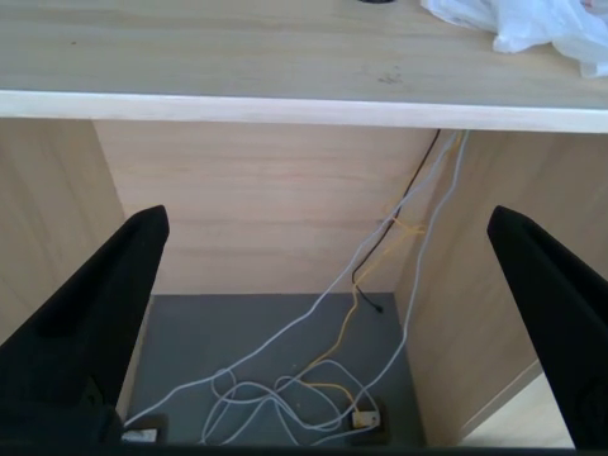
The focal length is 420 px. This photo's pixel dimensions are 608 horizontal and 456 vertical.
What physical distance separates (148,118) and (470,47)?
250 mm

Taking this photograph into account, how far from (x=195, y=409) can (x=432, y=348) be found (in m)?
0.597

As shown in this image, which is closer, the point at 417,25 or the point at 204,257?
the point at 417,25

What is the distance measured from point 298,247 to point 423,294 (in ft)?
1.098

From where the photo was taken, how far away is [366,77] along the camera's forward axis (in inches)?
11.34

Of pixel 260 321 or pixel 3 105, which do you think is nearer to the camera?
pixel 3 105

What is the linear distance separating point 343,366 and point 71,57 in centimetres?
101.3

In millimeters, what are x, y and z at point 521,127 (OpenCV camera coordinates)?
(140, -65, 277)

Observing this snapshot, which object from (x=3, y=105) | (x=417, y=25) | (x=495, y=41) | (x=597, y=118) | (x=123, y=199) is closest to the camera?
(x=3, y=105)

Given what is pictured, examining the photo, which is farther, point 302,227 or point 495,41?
point 302,227

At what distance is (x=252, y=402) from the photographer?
1.064 metres

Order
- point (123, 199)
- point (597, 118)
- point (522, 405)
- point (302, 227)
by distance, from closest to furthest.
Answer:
point (597, 118) < point (522, 405) < point (123, 199) < point (302, 227)

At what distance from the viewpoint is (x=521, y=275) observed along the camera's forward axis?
116 mm

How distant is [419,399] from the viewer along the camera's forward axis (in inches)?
42.48

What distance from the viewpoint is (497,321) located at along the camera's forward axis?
0.743 meters

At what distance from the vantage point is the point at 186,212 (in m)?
1.000

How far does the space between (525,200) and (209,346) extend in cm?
85.2

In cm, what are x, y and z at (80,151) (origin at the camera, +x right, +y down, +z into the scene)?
(-40.1, -13.7, 76.7)

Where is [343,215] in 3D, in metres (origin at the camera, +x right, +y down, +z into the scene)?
(0.097, -0.026, 1.036)

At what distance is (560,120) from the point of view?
27.6 centimetres

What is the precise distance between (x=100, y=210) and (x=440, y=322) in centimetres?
76.8

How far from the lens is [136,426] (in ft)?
3.337

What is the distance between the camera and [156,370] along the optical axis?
110.1 centimetres
